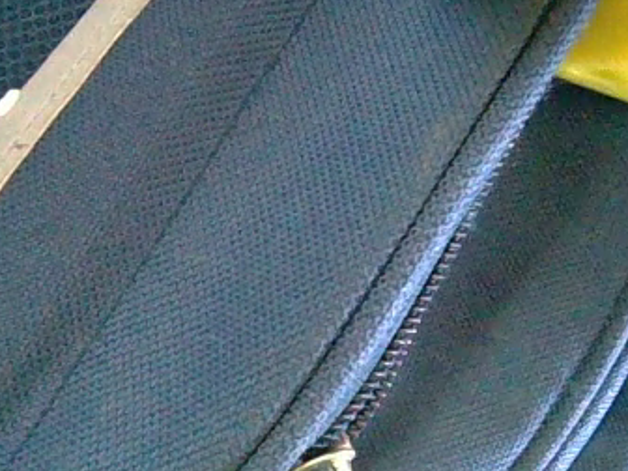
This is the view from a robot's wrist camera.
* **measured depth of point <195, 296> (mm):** 91
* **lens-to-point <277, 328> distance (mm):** 87
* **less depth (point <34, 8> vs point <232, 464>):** point <232, 464>
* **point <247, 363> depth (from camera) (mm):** 86
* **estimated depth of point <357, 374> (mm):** 86
